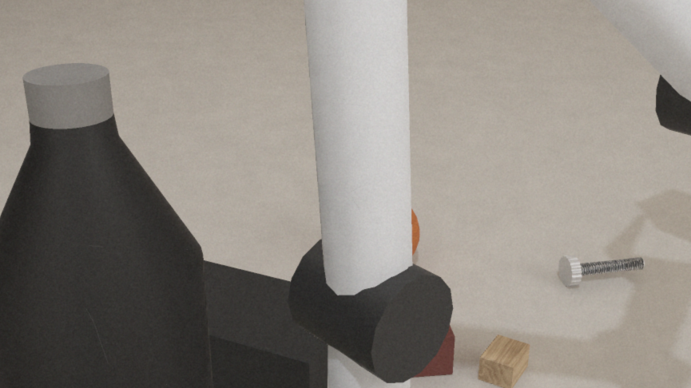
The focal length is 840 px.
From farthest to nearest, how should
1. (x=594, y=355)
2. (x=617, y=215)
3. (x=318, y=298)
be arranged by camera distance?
(x=617, y=215) → (x=594, y=355) → (x=318, y=298)

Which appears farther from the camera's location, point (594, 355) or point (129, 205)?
point (594, 355)

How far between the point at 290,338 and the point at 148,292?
0.284 meters

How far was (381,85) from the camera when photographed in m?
0.337

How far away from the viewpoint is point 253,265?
2.690ft

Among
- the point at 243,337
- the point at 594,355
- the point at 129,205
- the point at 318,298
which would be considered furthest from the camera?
the point at 594,355

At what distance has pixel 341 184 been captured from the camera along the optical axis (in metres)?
0.357

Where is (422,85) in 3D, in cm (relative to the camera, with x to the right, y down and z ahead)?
(12.8, -18.0, 138.9)

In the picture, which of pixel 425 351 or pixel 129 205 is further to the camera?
pixel 425 351

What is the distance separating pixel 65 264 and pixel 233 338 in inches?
11.64

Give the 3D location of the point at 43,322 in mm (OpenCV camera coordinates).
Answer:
(-107, 45, 297)

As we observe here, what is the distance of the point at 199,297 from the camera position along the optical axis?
13.18 inches

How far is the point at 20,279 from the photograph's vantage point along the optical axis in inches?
11.84

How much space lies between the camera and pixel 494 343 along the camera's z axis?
65.7 centimetres

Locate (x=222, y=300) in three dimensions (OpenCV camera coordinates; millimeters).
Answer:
(-92, 80, 630)

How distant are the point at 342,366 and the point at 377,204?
3.55 inches

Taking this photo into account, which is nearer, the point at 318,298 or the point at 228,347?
the point at 318,298

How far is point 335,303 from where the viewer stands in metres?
0.385

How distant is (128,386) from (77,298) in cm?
4.0

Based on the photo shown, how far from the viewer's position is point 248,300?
630 millimetres

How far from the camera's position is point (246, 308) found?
2.032 ft

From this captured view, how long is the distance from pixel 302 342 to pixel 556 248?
37.0 cm

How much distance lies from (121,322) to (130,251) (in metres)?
0.026
